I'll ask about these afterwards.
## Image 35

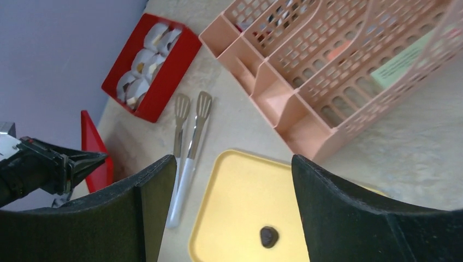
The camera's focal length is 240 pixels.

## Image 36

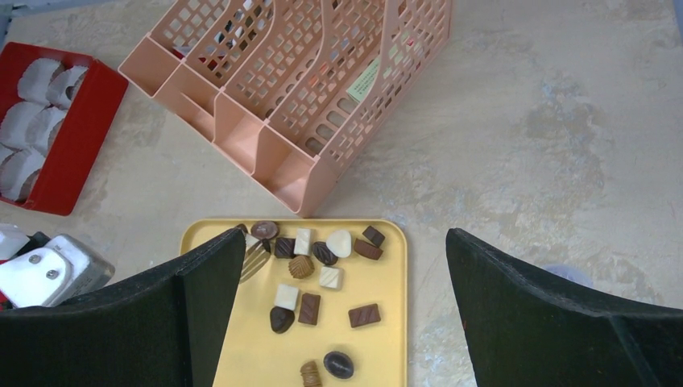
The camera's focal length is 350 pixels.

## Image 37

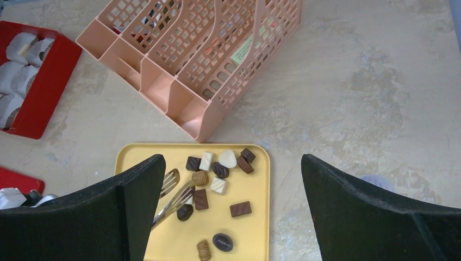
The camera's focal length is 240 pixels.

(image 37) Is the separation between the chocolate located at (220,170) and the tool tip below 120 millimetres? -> no
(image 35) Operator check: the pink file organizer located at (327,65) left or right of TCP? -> right
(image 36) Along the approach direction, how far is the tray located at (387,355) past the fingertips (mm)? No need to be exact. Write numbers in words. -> twenty-nine millimetres
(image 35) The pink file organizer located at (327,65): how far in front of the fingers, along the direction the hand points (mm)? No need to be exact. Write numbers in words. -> one hundred ninety-nine millimetres
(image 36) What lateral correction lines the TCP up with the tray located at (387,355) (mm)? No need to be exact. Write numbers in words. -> right forty-seven millimetres
